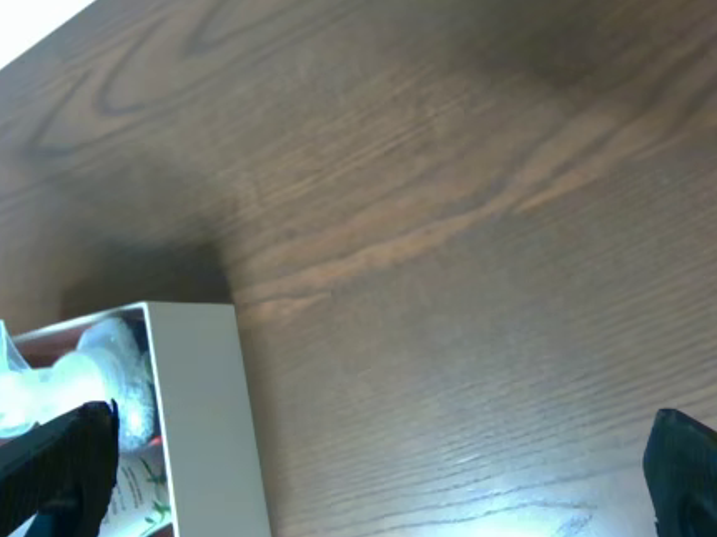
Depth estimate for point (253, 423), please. Estimated at 15.5 inches.
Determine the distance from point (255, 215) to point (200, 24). About 6.9 inches, straight-line.
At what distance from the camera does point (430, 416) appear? It's 13.7 inches away.
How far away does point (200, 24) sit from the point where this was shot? It's roughly 17.5 inches from the lens.
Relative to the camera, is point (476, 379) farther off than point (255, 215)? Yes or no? no
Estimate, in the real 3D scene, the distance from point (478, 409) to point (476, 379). Looks like 0.7 inches.
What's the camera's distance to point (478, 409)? The depth is 13.3 inches.
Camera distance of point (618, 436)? Somewhere near 12.0 inches.
